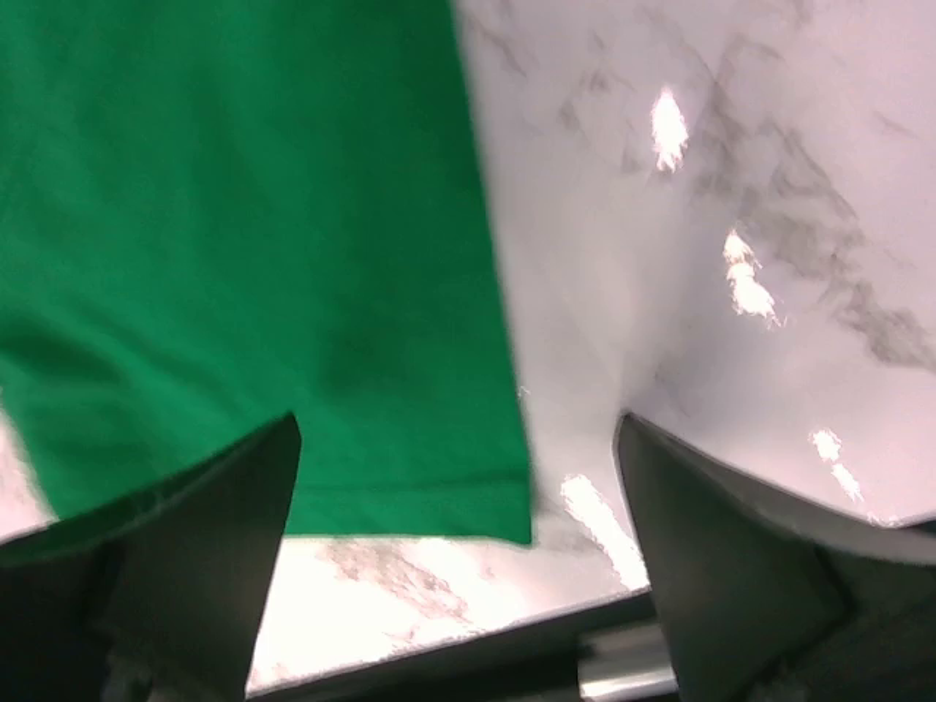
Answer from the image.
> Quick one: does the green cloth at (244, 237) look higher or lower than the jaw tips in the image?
Higher
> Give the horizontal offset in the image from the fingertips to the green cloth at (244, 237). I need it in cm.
Left by 5.2 centimeters
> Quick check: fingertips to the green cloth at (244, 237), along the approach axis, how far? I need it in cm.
3.2 centimeters
